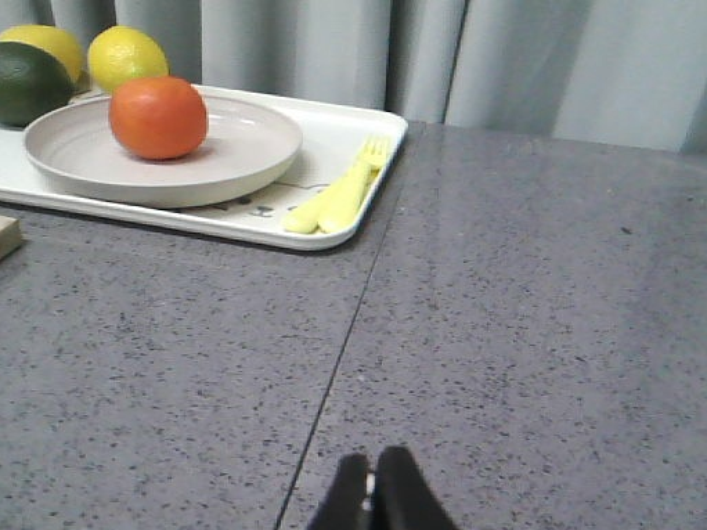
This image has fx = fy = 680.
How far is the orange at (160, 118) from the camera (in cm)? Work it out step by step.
Real size ~ 6.8 cm
Opposite edges: (109, 118), (206, 118)
Size in pixels = 206 - 109 = 97 px
Depth = focal length * real size / size in pixels = 680 * 6.8 / 97 = 47.7 cm
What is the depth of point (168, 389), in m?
0.310
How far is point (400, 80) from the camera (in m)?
0.667
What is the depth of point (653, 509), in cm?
27.4
